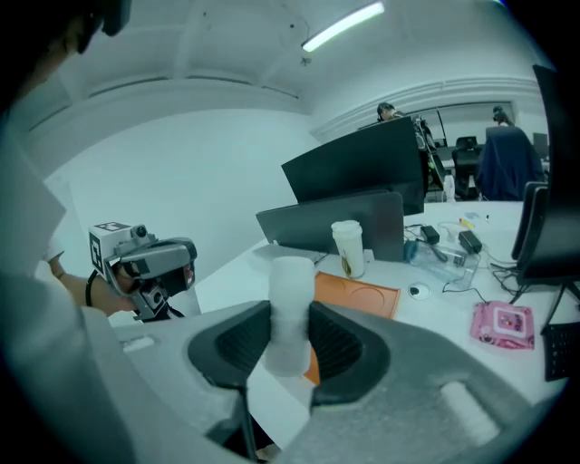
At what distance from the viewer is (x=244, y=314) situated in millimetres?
76

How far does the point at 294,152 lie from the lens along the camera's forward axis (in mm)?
2393

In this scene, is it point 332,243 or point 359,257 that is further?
point 332,243

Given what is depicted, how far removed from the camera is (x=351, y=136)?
17.16 inches

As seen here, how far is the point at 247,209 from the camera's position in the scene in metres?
1.782

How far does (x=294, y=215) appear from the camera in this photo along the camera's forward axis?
66.0cm

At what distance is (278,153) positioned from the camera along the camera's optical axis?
2133mm

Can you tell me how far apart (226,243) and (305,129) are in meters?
2.954

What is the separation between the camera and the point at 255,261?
82.3 cm

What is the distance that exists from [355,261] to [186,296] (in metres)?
1.755

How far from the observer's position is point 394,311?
0.222m

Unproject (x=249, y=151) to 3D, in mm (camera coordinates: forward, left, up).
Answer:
(1784, 605, 1195)

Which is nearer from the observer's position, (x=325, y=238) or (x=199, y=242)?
(x=325, y=238)

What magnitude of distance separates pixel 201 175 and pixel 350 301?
181.9cm

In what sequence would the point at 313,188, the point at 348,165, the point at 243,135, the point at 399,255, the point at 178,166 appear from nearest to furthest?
the point at 399,255, the point at 348,165, the point at 313,188, the point at 178,166, the point at 243,135

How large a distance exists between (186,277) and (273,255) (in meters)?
0.588

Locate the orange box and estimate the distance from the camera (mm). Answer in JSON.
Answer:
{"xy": [358, 296], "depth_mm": 305}

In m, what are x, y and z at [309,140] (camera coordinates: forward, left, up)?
(2.716, -0.418, 2.104)
